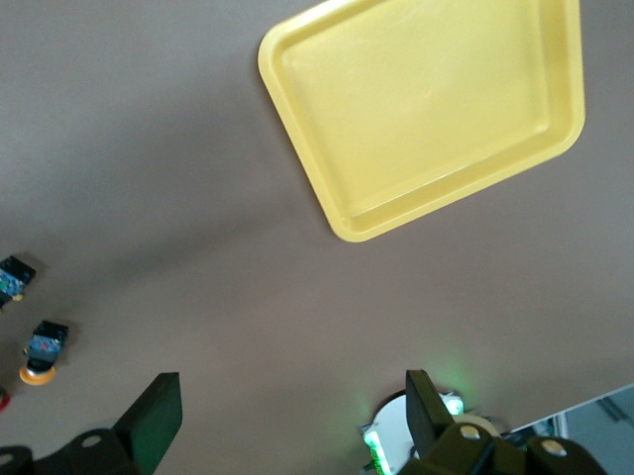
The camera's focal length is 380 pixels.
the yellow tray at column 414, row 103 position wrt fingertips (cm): right: 13; up: 18; forward: 31
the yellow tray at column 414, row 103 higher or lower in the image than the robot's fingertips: higher
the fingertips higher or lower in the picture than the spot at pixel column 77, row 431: higher
